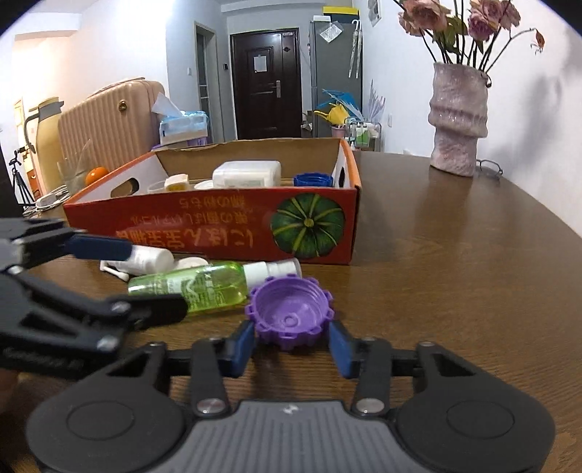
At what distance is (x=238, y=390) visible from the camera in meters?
0.139

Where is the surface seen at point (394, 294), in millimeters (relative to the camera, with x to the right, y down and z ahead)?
(80, 24, 200)

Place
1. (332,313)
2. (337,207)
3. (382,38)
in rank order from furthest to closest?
1. (382,38)
2. (337,207)
3. (332,313)

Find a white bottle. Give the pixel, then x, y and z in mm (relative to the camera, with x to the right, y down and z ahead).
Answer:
(147,259), at (-122, -3, 206)

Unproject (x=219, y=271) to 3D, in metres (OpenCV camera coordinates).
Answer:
(-0.050, 0.006, 0.182)

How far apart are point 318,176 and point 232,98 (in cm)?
470.0

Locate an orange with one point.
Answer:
(96,175)

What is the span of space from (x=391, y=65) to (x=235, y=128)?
3.541 meters

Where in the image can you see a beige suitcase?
[109,124]

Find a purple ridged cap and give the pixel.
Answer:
[290, 312]

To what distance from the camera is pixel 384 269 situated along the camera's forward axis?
8.91 inches

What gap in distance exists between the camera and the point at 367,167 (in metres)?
0.485

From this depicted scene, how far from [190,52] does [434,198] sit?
347.2 cm

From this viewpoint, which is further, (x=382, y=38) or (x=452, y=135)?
(x=382, y=38)

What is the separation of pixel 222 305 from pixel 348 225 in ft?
0.368

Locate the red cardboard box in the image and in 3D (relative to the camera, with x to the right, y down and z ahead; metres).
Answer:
[218, 233], at (-0.063, -0.025, 0.225)

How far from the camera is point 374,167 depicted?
477mm

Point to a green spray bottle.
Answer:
(196, 282)

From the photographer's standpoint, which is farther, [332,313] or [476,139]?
[476,139]

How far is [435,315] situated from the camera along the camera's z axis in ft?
0.583

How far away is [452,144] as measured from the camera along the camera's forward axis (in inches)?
17.51

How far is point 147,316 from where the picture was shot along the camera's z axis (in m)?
0.115

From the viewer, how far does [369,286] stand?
0.208 metres
